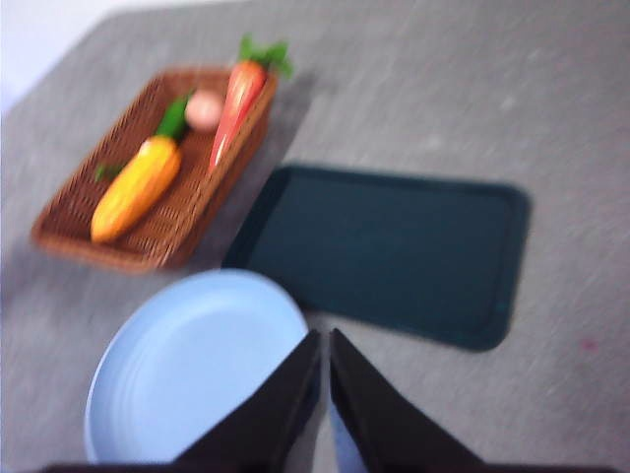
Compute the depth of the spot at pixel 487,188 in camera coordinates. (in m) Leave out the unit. 0.408
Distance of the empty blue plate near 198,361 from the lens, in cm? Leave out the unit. 39.6
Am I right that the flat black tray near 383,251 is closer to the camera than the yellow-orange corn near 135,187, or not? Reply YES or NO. YES
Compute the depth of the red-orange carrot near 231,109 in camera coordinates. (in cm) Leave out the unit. 49.9
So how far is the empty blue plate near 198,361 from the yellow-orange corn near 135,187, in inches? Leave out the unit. 8.4
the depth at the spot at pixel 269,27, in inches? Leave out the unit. 28.5
